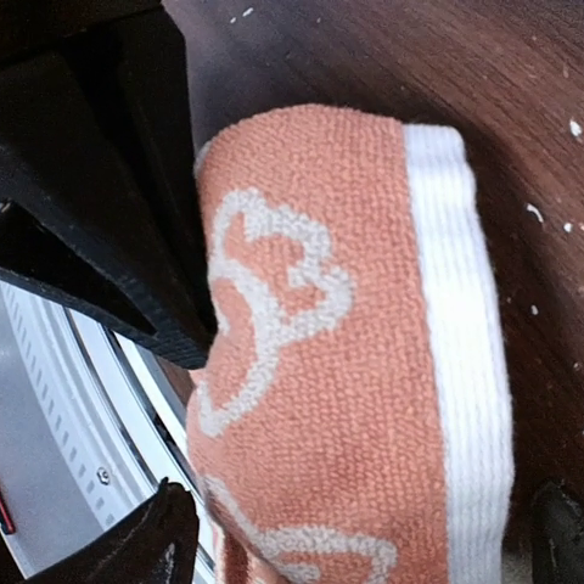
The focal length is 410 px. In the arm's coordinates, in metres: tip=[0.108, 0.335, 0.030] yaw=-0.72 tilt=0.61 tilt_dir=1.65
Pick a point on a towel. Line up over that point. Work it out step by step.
Towel: pixel (351, 408)
Going straight down, the gripper lands at: (362, 510)
Gap right in the image: about 0.012 m, ignoring height (the point only appears left of the landing spot because of the viewpoint)
Gap up in the image: about 0.035 m
Image right, in the arm's axes = (cos(yaw), sin(yaw)) = (cos(-0.72), sin(-0.72)) = (0.752, -0.659)
Image up, in the arm's axes = (-sin(yaw), cos(yaw)) = (0.659, 0.752)
Move = gap right * image right + gap up * image up = 0.012 * (0.752, -0.659) + 0.035 * (0.659, 0.752) = (0.032, 0.018) m
New position = tip + move = (0.108, 0.335) + (0.032, 0.018) = (0.140, 0.353) m
Length of the move = sqrt(0.032^2 + 0.018^2) = 0.037 m
Lined up to begin with (within 0.02 m)? 0.037 >= 0.02, so no
